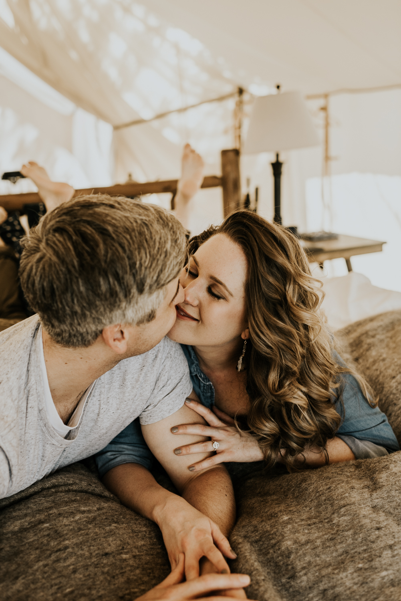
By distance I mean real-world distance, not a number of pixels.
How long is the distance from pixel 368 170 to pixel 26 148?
3.47 meters

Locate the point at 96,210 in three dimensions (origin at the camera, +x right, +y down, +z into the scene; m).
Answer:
(-0.18, -0.15, 0.80)

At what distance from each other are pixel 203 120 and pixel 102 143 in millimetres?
1544

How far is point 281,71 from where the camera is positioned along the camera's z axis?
3443 mm

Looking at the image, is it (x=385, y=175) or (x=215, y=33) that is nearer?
(x=215, y=33)

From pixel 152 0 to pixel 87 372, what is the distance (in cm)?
284

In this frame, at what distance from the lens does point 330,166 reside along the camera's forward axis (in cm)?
430

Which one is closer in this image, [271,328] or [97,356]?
[97,356]

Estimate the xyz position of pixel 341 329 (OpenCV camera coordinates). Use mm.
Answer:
(495, 100, 1652)

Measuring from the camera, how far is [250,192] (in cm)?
482

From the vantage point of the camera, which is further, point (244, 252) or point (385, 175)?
point (385, 175)

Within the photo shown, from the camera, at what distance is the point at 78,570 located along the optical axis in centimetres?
77

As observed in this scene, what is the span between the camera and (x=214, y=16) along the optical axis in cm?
282

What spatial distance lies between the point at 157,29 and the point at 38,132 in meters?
2.15

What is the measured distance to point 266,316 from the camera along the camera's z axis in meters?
1.17

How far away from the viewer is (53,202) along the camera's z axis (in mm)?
2016

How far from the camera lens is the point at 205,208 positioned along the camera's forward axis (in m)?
4.98

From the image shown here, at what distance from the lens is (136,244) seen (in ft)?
2.63

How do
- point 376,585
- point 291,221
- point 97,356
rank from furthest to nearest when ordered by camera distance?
point 291,221, point 97,356, point 376,585

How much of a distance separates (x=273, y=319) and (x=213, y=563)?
57 cm

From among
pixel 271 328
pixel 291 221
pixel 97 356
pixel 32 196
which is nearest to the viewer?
pixel 97 356

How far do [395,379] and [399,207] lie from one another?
288cm

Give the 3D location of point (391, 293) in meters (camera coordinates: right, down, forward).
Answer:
(0.70, -0.03, 1.73)
